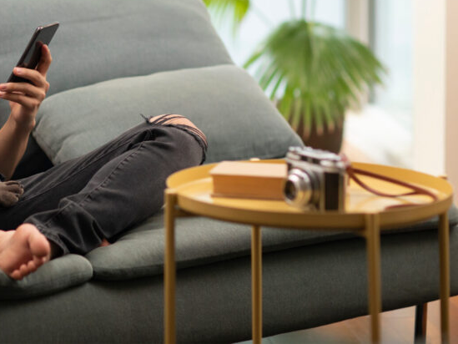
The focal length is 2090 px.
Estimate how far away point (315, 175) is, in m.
3.16
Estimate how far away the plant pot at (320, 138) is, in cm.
545.1
